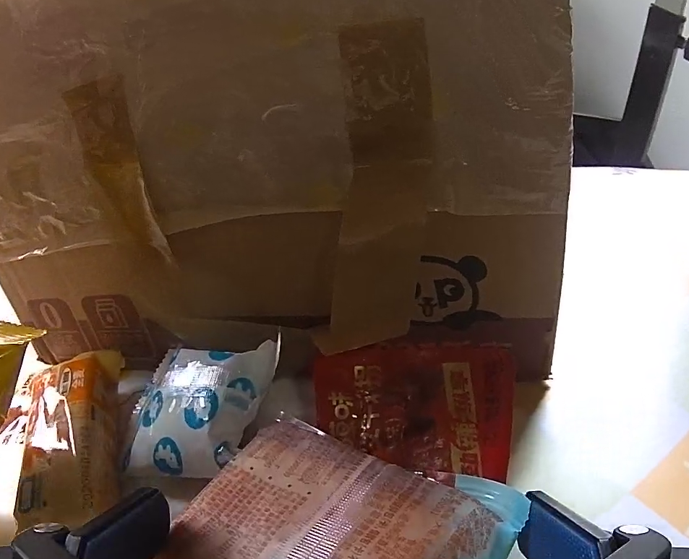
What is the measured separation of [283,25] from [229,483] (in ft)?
0.462

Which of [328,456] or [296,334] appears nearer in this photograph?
[328,456]

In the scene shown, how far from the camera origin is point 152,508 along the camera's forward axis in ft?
0.367

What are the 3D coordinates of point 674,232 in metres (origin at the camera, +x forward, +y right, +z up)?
(0.336, 0.234, 0.043)

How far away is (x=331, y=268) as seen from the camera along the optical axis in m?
0.216

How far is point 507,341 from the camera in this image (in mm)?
221

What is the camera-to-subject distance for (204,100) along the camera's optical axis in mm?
184

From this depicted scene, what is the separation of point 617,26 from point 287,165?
1.165m

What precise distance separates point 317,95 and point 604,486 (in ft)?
0.576

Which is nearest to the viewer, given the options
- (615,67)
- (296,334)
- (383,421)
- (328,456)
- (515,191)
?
(328,456)

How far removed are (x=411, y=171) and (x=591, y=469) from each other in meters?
0.132

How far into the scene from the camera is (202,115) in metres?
0.188

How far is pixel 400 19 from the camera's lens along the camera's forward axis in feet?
0.524

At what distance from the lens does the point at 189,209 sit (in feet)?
0.694

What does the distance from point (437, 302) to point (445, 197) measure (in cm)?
4.7

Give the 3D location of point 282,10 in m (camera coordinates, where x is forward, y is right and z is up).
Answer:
(0.162, -0.020, 0.089)

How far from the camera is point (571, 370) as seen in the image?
23.6 cm

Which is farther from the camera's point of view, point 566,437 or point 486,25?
point 566,437

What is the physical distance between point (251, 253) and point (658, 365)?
19.5 cm

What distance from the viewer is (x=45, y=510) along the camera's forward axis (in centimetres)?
17.8

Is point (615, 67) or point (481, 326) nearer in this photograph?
point (481, 326)

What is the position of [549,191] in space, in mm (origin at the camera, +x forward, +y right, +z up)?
(183, 73, 33)

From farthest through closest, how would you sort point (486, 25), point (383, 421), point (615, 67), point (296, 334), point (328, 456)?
1. point (615, 67)
2. point (296, 334)
3. point (383, 421)
4. point (486, 25)
5. point (328, 456)
